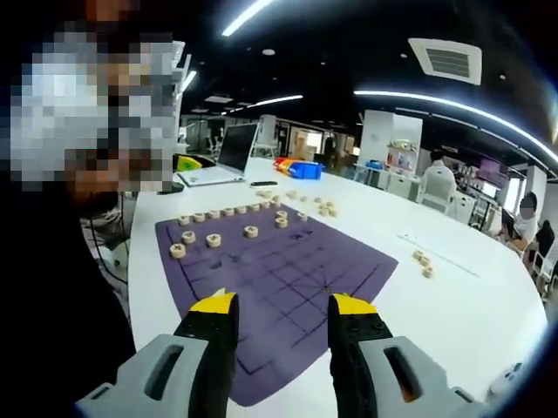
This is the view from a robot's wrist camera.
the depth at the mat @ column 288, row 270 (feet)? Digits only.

0.9

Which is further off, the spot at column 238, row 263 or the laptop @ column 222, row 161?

laptop @ column 222, row 161

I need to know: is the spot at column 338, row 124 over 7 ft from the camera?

Yes.

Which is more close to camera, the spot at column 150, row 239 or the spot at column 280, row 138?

spot at column 150, row 239

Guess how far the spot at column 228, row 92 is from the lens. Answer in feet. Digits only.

14.3

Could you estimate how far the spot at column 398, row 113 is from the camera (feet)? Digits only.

12.8

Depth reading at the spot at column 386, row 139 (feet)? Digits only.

13.4

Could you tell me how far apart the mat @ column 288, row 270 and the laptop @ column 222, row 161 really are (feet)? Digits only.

2.7

